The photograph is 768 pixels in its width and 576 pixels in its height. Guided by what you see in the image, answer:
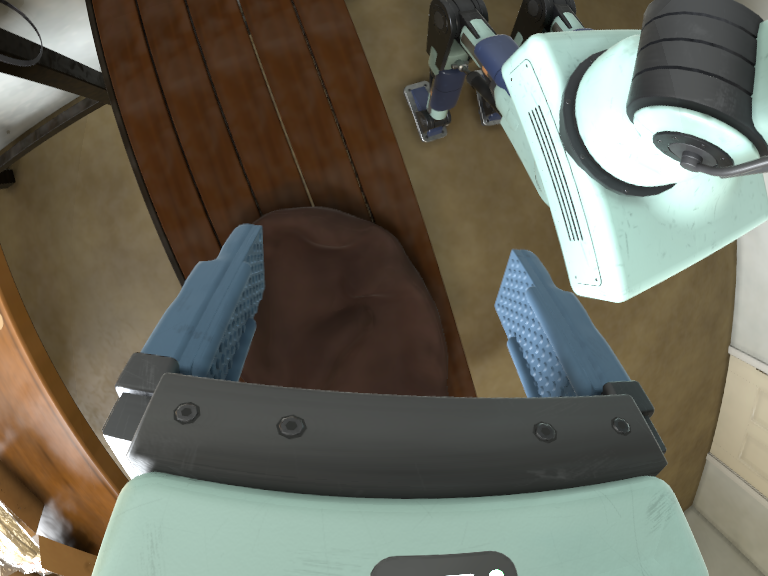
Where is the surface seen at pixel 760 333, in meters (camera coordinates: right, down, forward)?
(1.861, 0.225, 1.341)

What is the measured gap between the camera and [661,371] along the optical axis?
1463 millimetres

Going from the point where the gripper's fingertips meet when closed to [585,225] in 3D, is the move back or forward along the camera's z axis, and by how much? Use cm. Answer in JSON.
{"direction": "forward", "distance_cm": 22.1}

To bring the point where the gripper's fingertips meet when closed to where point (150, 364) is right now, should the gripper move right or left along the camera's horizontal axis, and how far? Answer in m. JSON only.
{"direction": "left", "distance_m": 0.051}

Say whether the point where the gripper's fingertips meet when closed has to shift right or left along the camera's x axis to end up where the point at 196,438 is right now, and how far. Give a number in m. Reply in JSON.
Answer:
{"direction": "left", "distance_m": 0.030}

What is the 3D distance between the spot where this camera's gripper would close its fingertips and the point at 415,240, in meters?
0.47

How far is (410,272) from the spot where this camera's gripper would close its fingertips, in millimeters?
439

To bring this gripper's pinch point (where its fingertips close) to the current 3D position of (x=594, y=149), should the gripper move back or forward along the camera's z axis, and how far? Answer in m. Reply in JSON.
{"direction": "forward", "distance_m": 0.155}

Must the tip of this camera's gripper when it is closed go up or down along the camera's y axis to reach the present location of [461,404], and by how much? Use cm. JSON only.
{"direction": "down", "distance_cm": 2.8}

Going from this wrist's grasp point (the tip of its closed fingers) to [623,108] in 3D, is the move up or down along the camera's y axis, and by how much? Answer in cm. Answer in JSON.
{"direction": "up", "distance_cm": 13.2}

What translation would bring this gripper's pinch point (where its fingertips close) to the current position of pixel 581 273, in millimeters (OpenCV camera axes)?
(222, -8, 259)

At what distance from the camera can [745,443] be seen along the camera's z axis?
1515mm

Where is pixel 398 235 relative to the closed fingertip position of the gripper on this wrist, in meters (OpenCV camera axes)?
(0.021, -0.073, 0.458)

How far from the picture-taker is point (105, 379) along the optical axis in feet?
3.33

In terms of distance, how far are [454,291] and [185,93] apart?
879 millimetres

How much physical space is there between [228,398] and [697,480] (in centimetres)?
314.5

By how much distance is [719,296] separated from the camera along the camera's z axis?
4.724ft

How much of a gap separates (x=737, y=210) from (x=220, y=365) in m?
0.60

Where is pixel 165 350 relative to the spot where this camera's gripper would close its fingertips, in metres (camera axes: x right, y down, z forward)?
(-0.051, 0.022, -0.073)

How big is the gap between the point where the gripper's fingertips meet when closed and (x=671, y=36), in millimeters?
223
